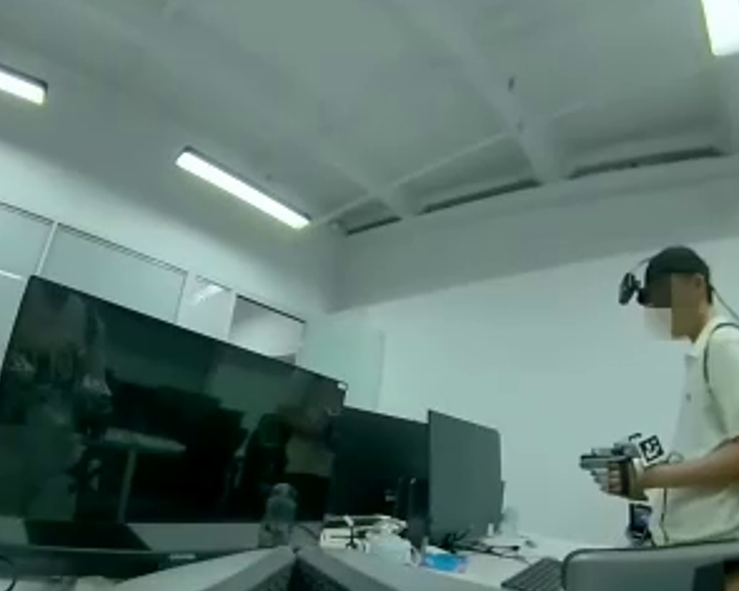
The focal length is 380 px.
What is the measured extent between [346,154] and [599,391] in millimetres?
2803

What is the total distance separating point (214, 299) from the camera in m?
3.32

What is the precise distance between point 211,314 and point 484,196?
2.84 metres

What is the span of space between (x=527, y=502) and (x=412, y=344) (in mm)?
1654

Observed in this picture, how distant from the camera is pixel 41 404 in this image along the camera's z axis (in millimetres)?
337

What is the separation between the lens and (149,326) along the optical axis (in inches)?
18.58

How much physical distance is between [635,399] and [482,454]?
5.377 feet

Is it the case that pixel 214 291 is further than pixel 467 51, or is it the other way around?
pixel 214 291

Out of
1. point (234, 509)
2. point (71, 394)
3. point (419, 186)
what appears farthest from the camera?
point (419, 186)

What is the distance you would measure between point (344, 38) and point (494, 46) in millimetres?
980

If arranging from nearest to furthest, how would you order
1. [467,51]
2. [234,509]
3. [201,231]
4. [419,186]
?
1. [234,509]
2. [467,51]
3. [201,231]
4. [419,186]

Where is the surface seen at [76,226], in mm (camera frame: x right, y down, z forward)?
(-2256, -645, 2452)

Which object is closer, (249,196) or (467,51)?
(467,51)

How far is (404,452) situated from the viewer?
4.523 feet

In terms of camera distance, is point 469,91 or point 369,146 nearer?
point 469,91

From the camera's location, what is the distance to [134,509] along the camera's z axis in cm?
39.7

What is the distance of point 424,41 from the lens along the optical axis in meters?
2.44

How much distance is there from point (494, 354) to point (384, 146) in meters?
2.00

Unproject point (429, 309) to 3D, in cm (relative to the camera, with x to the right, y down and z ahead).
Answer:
(55.6, 12.1, 356.1)

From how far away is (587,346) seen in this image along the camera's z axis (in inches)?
102.45

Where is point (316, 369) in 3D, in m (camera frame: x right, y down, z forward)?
(-0.532, 0.759, 3.833)

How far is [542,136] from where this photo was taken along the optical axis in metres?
2.96

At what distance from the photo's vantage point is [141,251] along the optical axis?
2.85m
